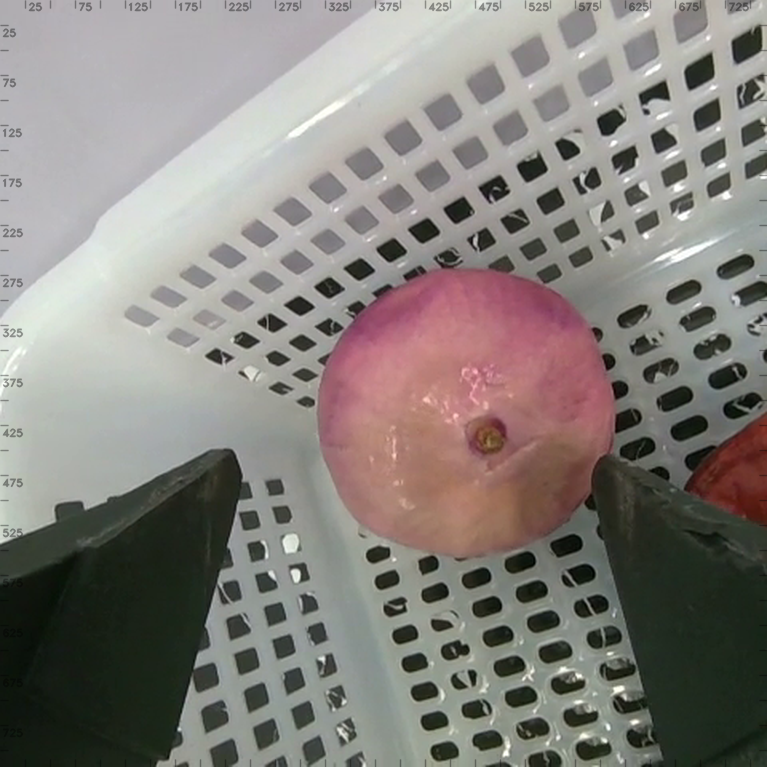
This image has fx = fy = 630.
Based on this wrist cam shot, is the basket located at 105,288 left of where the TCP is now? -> yes
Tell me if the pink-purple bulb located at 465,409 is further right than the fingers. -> yes
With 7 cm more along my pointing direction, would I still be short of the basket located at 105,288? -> no
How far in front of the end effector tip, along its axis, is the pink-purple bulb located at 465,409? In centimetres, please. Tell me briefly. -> 0.9 cm forward.
